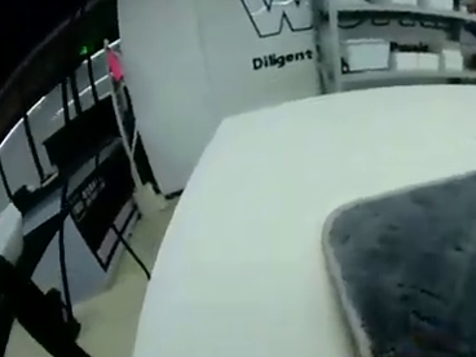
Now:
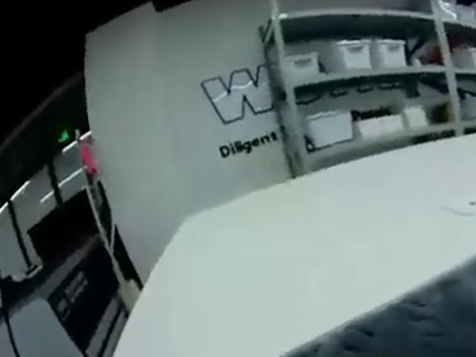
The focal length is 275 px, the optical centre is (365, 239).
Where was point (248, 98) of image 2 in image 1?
[288, 16]
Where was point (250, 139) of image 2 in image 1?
[284, 54]
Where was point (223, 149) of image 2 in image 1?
[256, 61]
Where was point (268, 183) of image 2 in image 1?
[299, 96]
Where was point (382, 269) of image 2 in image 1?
[422, 162]
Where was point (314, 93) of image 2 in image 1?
[356, 20]
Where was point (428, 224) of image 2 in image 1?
[460, 142]
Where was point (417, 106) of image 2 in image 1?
[456, 50]
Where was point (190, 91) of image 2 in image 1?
[228, 3]
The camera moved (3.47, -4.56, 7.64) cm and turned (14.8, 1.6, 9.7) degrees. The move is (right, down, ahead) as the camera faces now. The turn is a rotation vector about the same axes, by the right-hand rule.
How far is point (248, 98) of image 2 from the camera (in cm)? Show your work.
Match in image 1: (288, 16)
Lens distortion: too large to triangulate
Estimated depth ≈ 201.4 cm
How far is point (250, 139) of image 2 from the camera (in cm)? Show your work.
Match in image 1: (284, 54)
Lens distortion: too large to triangulate
Estimated depth ≈ 213.5 cm
